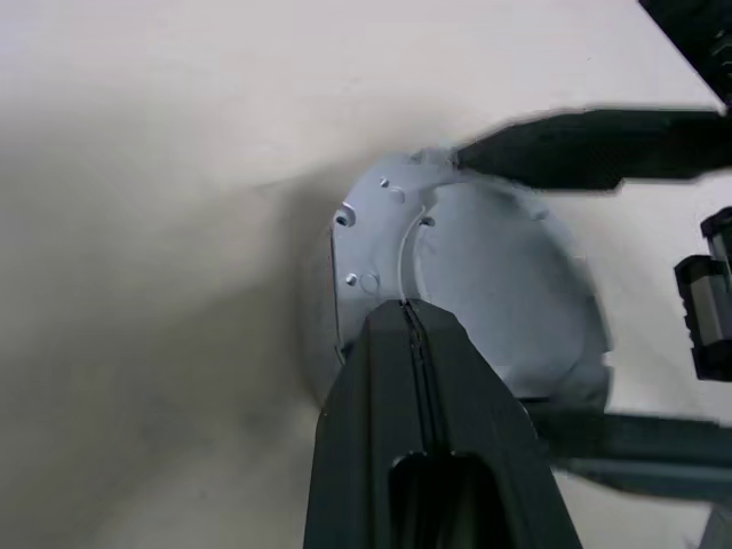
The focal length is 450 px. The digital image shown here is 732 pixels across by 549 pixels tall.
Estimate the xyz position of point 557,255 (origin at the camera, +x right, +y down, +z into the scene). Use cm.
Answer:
(5.8, -0.6, 13.5)

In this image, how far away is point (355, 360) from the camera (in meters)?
0.072

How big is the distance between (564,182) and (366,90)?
0.337ft

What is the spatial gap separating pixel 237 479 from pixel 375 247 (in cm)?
6.7

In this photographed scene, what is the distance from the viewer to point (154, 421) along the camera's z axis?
0.356 feet

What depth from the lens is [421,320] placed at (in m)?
0.082

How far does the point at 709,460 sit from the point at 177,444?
0.117 m

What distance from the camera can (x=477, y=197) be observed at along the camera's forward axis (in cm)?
12.9

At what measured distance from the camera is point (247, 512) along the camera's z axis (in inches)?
4.26

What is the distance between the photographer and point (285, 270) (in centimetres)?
14.3

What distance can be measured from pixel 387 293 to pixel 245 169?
76mm

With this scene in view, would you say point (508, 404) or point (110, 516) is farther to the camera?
point (110, 516)

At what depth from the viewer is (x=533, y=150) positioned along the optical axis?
0.124 meters

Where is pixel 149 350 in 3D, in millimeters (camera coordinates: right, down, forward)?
(-55, 19, 115)

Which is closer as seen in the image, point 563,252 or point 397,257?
point 397,257

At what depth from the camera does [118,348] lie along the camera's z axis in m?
0.112

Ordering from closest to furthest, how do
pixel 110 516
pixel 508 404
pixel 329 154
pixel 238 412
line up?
pixel 508 404 → pixel 110 516 → pixel 238 412 → pixel 329 154

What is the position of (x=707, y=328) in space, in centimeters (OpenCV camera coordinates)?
(9.2, 1.4, 11.9)

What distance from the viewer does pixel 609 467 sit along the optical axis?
0.090 m

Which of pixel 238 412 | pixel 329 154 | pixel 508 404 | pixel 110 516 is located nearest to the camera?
pixel 508 404

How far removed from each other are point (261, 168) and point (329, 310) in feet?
0.238

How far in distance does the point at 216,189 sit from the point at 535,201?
0.329 ft

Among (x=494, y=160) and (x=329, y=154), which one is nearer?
(x=494, y=160)
